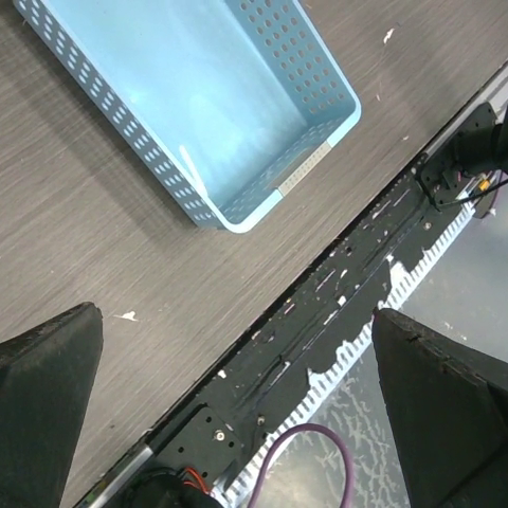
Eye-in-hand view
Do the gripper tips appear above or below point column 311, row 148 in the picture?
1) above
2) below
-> 2
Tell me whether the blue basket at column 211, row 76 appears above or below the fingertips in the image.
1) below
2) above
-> 2
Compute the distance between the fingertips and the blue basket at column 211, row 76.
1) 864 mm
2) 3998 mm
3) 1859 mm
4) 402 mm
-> 4
